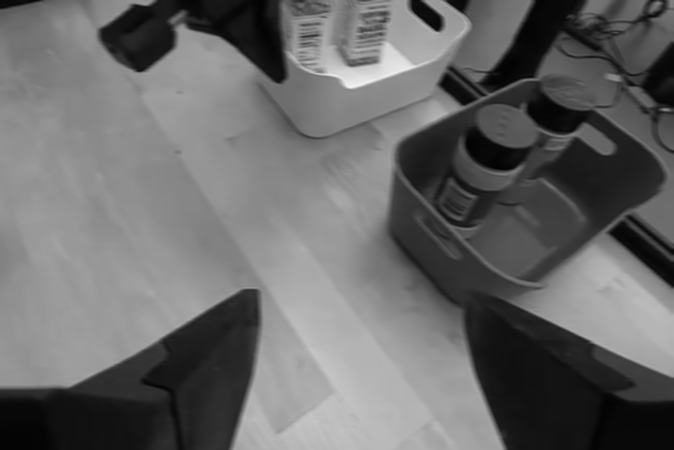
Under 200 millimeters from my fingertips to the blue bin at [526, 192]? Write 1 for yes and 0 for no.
0

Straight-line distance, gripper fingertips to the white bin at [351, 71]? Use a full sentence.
The separation between the fingertips and the white bin at [351, 71] measures 419 millimeters.

